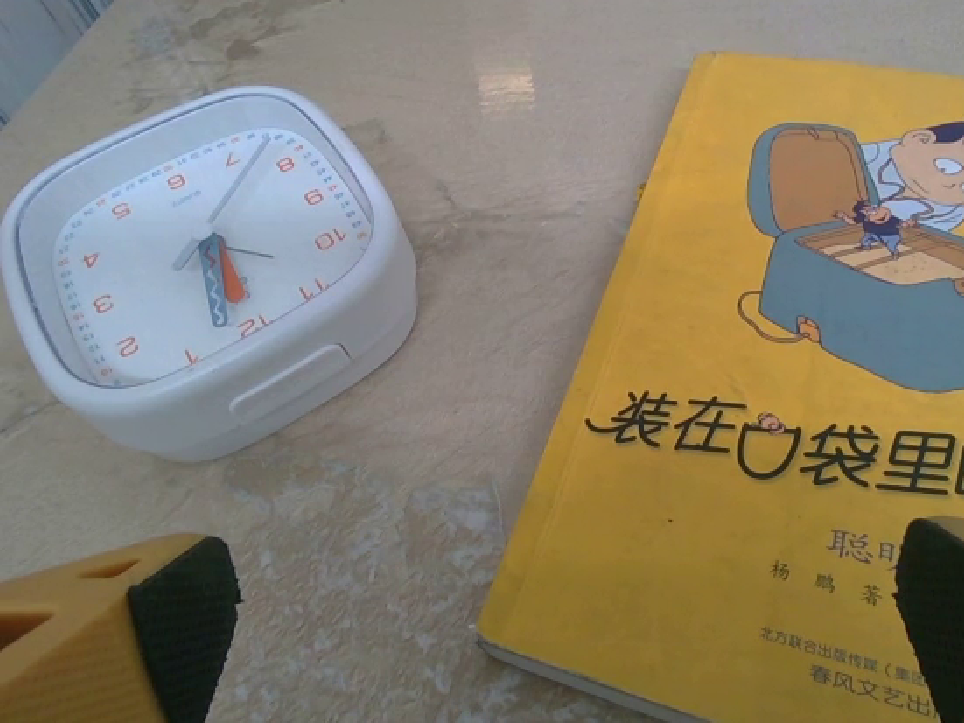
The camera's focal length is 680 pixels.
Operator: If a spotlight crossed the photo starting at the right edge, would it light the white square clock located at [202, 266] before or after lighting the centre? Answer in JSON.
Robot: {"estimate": "after"}
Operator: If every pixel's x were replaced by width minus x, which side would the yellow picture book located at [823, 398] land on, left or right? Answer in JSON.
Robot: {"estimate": "left"}
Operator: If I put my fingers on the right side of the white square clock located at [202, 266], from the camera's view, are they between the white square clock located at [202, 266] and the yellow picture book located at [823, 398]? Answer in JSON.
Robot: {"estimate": "yes"}
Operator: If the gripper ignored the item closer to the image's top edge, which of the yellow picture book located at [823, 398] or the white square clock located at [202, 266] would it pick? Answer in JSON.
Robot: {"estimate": "the yellow picture book"}
